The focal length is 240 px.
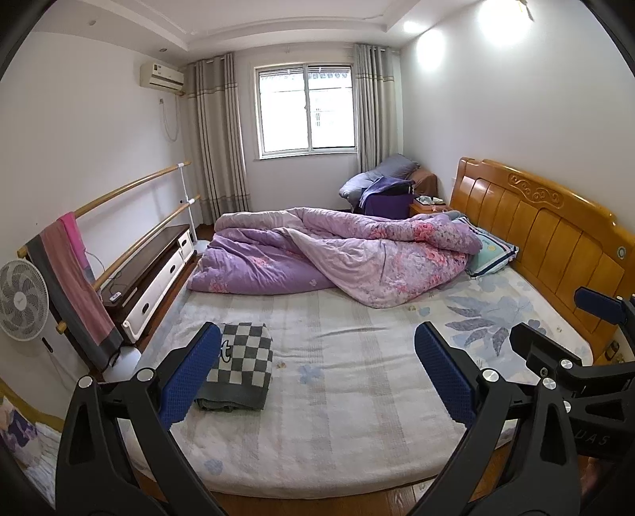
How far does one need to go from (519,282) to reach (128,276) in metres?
2.756

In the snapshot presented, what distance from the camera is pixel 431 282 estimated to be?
3.539 ft

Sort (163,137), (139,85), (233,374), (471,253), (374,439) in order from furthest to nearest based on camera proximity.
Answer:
(163,137)
(139,85)
(471,253)
(233,374)
(374,439)

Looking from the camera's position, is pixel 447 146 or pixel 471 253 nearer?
pixel 471 253

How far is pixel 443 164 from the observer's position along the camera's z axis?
84.10 inches

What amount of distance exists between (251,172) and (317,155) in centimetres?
95.1

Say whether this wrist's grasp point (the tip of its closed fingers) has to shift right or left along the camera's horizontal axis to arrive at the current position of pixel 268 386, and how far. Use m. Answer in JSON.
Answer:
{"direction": "left", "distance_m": 0.167}

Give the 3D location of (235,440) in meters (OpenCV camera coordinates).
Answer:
(-0.250, 0.578, 0.539)

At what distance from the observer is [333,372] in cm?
77.3

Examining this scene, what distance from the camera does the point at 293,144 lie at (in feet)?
10.387

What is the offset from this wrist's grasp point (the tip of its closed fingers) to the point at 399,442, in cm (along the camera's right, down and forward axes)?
(23.7, 51.9, 37.9)

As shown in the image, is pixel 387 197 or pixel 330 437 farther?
pixel 387 197

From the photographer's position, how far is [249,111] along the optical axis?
2793 mm

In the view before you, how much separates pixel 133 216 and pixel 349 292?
2.058m

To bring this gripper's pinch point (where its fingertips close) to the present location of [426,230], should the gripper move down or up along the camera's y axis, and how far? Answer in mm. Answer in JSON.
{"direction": "up", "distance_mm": 142}

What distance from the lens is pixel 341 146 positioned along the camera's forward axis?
10.464 feet

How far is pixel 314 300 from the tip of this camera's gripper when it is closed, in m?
1.024

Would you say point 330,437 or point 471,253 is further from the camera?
point 471,253

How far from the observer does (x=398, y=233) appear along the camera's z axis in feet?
4.149

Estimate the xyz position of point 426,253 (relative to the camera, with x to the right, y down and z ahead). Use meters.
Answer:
(0.554, 0.012, 1.147)

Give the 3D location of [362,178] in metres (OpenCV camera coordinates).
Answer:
(0.543, -0.863, 2.790)

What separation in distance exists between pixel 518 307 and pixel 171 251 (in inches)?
108.36

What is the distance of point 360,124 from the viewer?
9.438ft

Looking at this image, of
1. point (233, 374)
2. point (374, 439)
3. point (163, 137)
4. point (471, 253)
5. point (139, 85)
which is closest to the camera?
point (374, 439)

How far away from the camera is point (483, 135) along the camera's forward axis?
1.406m

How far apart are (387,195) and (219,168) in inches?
89.60

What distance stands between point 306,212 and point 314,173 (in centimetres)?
178.7
